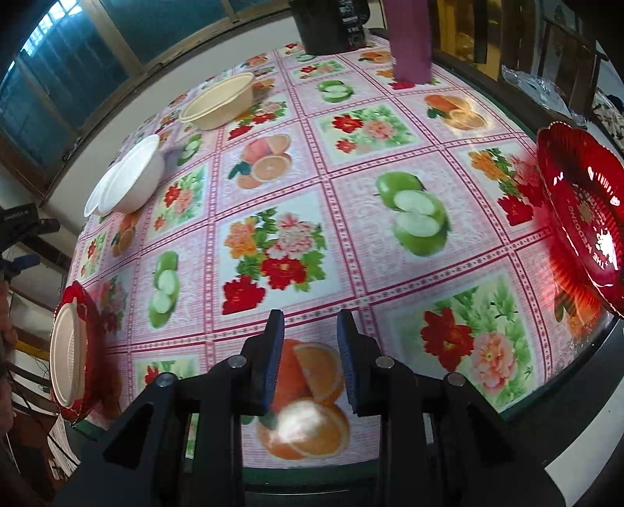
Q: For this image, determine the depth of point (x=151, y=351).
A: 18.5cm
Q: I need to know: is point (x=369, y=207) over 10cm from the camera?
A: yes
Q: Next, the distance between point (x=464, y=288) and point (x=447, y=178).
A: 10.2cm
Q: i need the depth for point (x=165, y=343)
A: 18.5cm
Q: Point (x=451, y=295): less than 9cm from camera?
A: no
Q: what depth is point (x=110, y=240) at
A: 30.2cm
